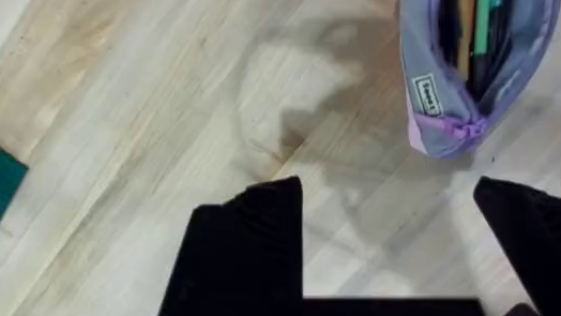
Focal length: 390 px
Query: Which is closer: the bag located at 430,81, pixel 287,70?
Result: The bag located at 430,81.
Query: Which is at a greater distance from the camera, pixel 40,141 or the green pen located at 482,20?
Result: Pixel 40,141.
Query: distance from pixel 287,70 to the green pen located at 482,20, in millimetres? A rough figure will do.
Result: 183 mm.
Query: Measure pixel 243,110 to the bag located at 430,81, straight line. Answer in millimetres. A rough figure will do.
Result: 189 mm.
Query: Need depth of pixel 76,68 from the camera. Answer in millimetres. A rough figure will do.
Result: 434 mm.
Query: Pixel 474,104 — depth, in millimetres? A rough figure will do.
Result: 295 mm.
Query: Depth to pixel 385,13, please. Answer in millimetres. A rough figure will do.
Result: 375 mm.
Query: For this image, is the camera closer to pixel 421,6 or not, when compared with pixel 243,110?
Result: Yes.
